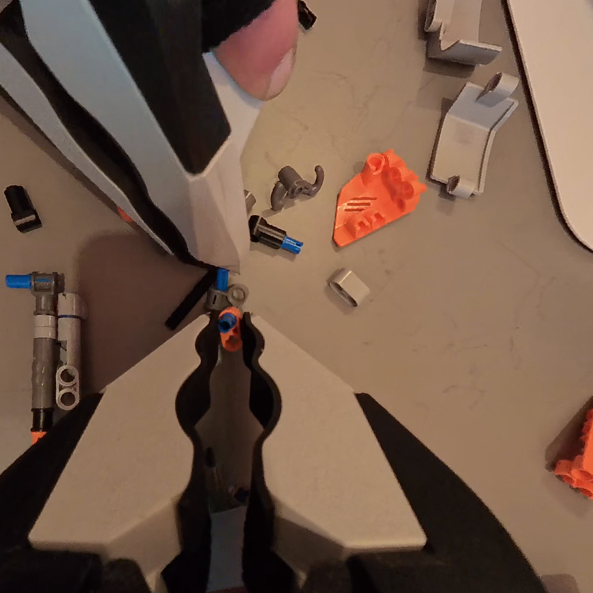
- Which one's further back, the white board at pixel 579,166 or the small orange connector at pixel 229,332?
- the white board
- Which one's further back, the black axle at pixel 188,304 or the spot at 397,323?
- the spot at 397,323
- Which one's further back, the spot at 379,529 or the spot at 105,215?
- the spot at 105,215
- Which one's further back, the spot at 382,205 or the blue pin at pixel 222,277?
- the spot at 382,205
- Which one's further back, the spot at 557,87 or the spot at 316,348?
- the spot at 557,87
